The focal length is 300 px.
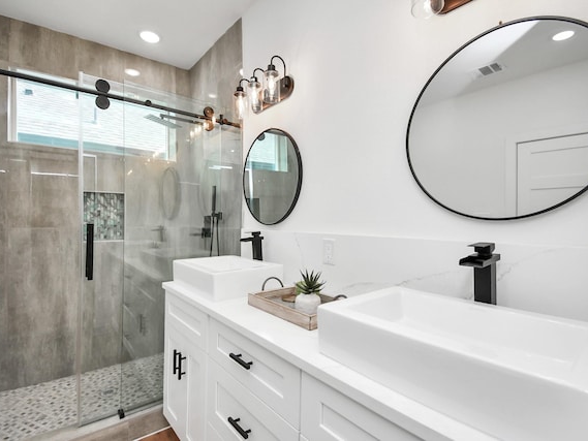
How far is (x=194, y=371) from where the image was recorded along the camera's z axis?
4.71ft

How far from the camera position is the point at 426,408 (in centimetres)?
61

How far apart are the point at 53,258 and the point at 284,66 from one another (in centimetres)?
218

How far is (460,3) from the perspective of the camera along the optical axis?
103cm

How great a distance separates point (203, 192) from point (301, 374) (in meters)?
1.57

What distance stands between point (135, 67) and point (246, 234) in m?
1.87

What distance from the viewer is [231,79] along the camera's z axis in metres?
2.24

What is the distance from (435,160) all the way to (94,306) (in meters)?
2.20

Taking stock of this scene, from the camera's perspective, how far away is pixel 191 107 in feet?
6.71

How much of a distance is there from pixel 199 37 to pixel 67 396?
280 cm

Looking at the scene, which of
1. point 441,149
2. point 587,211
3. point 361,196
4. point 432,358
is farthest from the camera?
point 361,196

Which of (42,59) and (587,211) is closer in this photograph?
(587,211)

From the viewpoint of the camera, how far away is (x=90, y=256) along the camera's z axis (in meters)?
1.81

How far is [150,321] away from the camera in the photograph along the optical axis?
6.39ft

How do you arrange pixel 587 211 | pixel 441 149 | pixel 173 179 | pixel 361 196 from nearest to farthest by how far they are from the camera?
pixel 587 211
pixel 441 149
pixel 361 196
pixel 173 179

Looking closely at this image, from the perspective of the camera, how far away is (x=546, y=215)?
0.88m

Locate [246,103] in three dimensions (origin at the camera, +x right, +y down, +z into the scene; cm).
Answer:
(-31, -76, 196)

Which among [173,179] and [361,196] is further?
[173,179]

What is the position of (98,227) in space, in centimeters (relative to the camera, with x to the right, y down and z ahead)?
(-140, 5, 213)

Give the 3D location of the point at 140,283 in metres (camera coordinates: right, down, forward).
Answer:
(-0.98, 0.40, 1.90)

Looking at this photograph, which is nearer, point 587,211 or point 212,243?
point 587,211

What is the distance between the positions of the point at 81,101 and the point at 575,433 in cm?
243

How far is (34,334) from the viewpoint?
2.17m
